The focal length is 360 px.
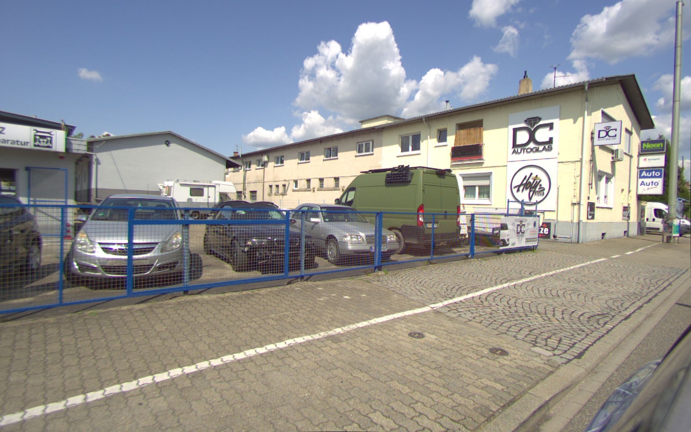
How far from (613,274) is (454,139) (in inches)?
587

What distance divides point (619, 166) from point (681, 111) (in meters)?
3.65

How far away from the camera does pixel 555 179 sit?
58.1ft

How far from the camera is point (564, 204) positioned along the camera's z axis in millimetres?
17465

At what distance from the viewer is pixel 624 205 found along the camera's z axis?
20842mm

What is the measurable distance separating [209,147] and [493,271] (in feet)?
101

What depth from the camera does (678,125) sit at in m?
18.5

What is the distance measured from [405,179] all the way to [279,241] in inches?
199

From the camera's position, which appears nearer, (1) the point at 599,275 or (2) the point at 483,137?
(1) the point at 599,275

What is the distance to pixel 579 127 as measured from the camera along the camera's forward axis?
1698 cm

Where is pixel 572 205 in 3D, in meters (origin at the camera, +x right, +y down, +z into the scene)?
(11.15, -0.31, 17.18)

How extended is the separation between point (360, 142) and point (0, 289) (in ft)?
82.7

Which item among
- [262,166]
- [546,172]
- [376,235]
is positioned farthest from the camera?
[262,166]

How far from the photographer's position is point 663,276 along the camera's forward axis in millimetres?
8533

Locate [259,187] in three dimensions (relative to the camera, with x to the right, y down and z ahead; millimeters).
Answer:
(-9347, -2724, 41159)

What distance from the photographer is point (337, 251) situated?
8552mm

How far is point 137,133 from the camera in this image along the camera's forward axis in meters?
29.6

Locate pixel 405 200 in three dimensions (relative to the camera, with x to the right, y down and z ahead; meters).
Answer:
(1.90, -0.31, 10.52)

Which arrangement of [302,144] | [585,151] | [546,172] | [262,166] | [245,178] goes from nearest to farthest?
[585,151] < [546,172] < [302,144] < [262,166] < [245,178]

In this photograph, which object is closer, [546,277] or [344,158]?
[546,277]

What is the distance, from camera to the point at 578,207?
17.0 m

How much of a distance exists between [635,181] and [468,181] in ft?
35.7
